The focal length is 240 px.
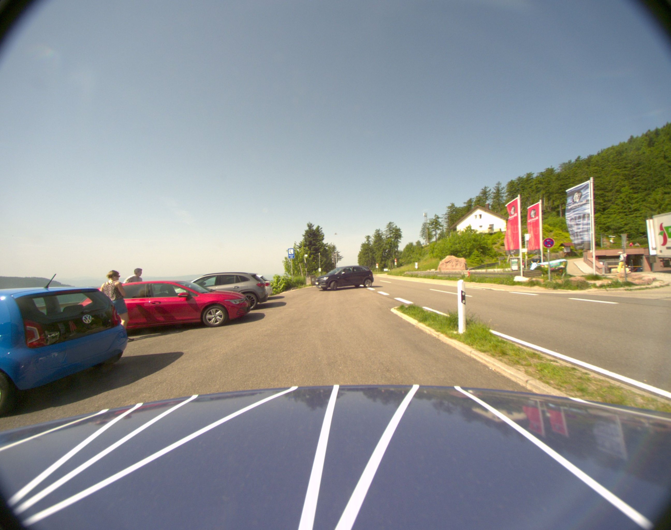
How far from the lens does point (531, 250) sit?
62.8ft

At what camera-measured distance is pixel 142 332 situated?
6.14 metres

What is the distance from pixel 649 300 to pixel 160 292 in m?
18.1

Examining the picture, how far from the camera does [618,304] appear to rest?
9.09 metres

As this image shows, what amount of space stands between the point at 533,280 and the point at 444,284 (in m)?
6.16

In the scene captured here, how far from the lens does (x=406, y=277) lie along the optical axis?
34563 millimetres

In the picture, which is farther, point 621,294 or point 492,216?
point 492,216

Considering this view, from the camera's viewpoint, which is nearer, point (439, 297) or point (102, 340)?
point (102, 340)

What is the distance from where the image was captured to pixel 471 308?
28.5 feet

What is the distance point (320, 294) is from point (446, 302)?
7.16 meters

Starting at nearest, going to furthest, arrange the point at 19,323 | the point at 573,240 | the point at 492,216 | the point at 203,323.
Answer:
the point at 19,323 < the point at 203,323 < the point at 573,240 < the point at 492,216

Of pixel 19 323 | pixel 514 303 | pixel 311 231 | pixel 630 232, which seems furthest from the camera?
pixel 630 232

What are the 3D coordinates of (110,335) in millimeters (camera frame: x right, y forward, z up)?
(-3761, 3916, -1127)

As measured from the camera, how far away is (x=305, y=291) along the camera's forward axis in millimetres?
17002

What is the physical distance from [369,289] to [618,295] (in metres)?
12.2

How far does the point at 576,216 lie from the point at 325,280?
1596cm

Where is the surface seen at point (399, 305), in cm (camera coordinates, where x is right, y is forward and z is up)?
(259, 970, -154)

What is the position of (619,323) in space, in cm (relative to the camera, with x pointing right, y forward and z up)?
(746, 623, -146)

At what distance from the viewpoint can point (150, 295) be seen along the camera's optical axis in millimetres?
6441

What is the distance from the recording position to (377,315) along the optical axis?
7.99 metres

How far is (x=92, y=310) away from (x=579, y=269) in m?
39.4

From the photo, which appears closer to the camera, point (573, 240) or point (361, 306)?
point (361, 306)

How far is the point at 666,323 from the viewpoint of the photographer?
609 centimetres
